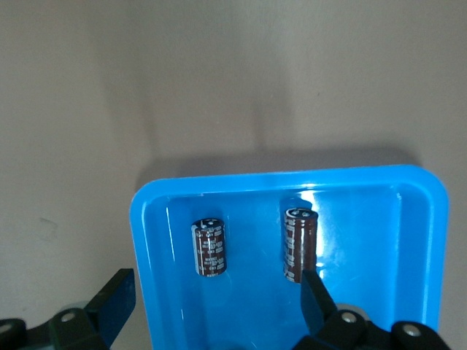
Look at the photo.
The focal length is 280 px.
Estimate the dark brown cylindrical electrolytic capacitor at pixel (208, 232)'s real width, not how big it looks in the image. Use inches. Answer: I'd put it at 1.1 in.
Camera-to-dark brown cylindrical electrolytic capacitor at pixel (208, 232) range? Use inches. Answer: About 9.7 in.
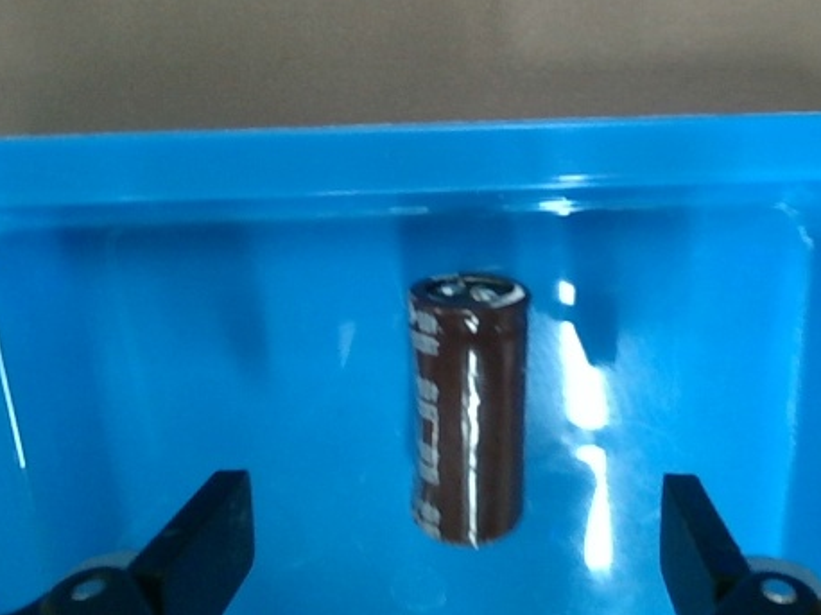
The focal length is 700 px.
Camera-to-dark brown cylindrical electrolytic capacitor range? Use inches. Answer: About 6.1 in.
